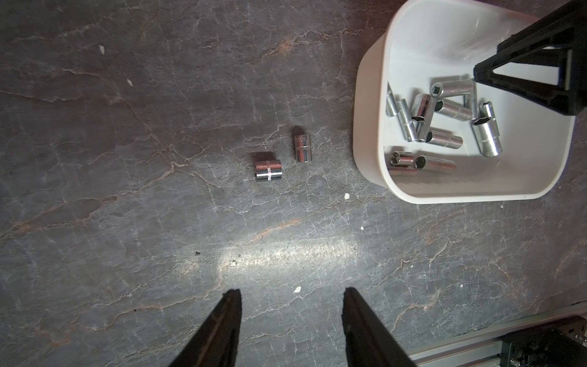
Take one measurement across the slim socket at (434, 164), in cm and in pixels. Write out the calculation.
True size ≈ 5.3 cm
Edges: (414, 161), (455, 168)
Size in the image = √((455 - 414)² + (168 - 161)²) = 42 px
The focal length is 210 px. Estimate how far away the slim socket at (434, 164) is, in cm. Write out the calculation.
Depth = focal length × true size / size in the image = 210 × 5.3 / 42 = 26.5 cm
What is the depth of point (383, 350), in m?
0.061
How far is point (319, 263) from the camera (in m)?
0.243
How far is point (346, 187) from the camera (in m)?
0.240
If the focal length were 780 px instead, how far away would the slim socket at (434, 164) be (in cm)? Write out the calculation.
Depth = focal length × true size / size in the image = 780 × 5.3 / 42 = 98.4 cm
